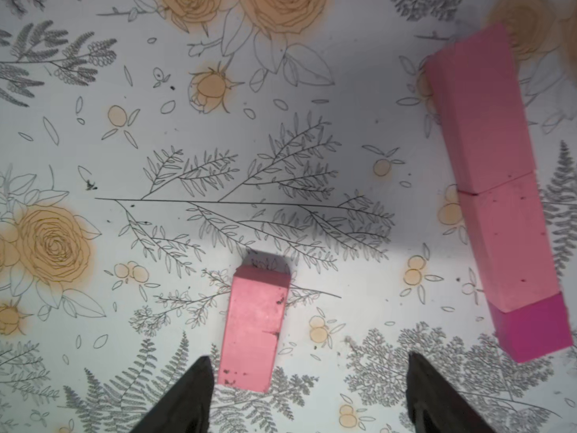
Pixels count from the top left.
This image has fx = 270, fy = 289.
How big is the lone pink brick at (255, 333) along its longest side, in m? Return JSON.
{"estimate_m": 0.063}
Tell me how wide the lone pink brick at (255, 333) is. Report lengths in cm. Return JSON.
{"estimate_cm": 2.8}
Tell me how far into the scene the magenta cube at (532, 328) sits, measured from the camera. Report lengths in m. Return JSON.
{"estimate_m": 0.135}
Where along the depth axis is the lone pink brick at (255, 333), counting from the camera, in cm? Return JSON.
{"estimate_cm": 13.8}
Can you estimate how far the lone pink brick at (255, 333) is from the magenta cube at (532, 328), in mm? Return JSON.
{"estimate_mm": 141}
